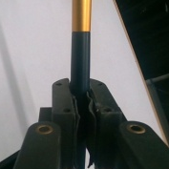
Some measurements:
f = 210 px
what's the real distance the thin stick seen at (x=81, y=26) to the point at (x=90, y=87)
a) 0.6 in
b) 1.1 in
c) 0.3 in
b
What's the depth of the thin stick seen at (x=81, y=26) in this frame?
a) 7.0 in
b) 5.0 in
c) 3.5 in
c
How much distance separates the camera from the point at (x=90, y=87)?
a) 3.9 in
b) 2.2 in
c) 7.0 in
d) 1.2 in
a
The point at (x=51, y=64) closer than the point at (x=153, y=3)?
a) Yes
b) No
a
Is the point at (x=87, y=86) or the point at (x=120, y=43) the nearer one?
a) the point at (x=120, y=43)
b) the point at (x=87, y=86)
b
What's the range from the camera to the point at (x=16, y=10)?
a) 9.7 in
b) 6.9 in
b
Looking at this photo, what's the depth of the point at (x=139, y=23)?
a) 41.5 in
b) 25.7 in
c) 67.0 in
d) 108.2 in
c
